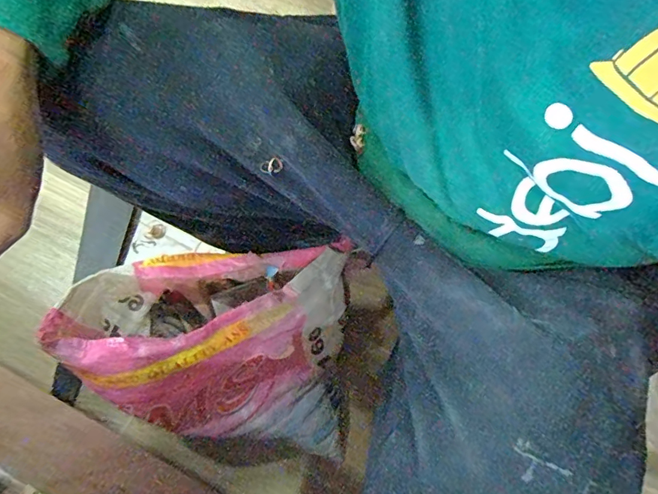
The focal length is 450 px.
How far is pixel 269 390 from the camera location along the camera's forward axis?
56.9cm

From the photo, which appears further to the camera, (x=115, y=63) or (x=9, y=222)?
(x=115, y=63)

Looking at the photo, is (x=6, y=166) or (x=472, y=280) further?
(x=472, y=280)

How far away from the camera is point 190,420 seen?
52.6 cm

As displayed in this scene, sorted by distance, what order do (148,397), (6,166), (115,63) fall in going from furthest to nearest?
(148,397) > (115,63) > (6,166)

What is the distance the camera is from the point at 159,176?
37.1cm

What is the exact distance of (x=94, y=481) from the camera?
0.597 metres

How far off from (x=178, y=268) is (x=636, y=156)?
464 millimetres

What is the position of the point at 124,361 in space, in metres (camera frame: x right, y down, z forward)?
(-0.202, 0.113, 0.441)

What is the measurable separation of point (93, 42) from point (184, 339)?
0.276 meters

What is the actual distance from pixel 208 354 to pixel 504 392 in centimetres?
30.3

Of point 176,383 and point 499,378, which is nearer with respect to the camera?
point 499,378

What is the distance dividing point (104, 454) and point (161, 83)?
0.525m

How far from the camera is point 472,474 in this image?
0.263m

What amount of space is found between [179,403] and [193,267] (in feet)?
0.514

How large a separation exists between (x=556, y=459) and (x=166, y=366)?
1.169 feet

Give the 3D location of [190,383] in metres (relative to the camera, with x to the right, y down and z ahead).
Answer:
(-0.156, 0.153, 0.503)

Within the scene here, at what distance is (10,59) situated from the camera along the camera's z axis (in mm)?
222

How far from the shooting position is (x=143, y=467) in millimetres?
626

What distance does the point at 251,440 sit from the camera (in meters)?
0.567

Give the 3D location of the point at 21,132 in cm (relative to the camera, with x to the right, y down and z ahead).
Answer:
(-15.6, -5.8, 22.8)

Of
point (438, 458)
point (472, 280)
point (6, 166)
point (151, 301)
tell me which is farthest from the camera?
point (151, 301)

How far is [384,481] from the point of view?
30.5 cm
